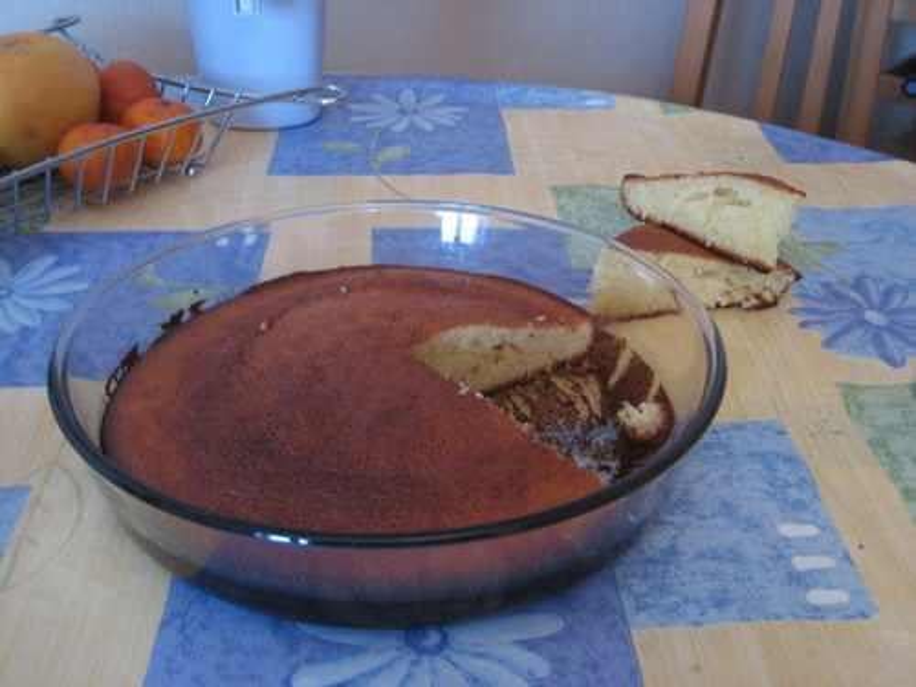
camera to the baked cake at column 383, row 405 distance pls
Tell me briefly. -> 66.9cm, roughly.
If I'm looking through this camera, how far away is the dish rim? Tell me briefly. -> That's 56.2cm.
Would you say the cake slice at column 684, row 268 sits under 100cm away from the camera? Reply YES or NO. -> YES.
Of the orange fruit at column 99, row 156 and point column 832, row 376, which lies nearer to the camera? Tell me briefly. -> Pretty sure it's point column 832, row 376.
